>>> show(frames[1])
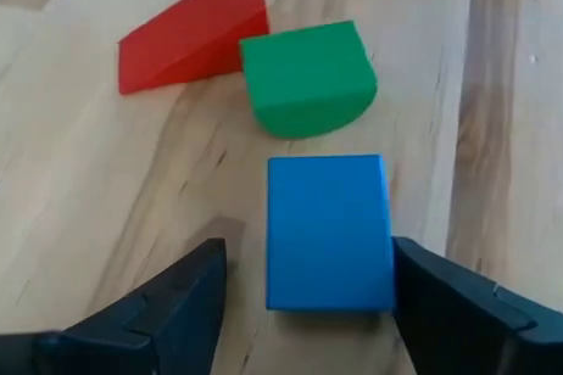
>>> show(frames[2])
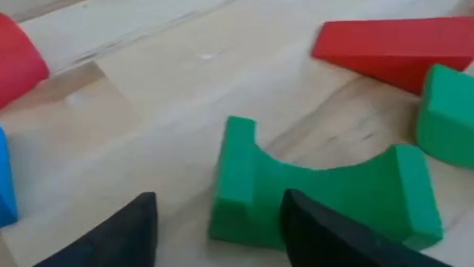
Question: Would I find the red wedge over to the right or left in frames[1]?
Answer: left

